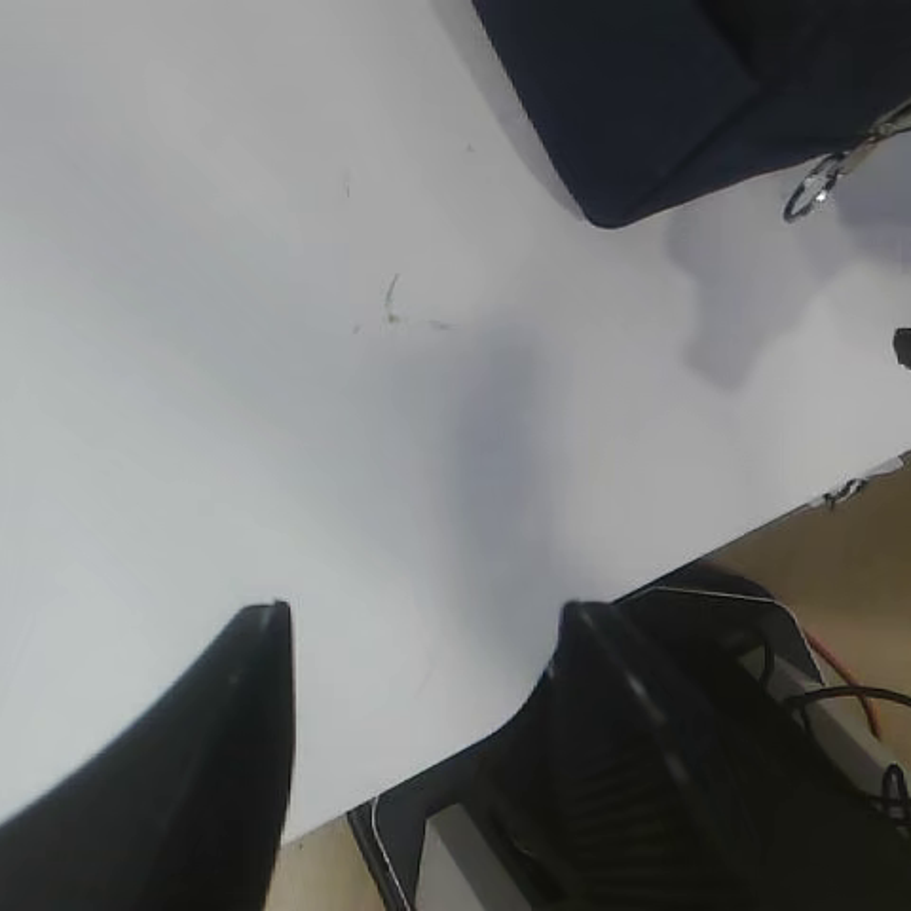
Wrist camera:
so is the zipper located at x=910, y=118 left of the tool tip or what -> No.
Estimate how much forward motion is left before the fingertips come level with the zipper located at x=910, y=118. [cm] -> 20.5
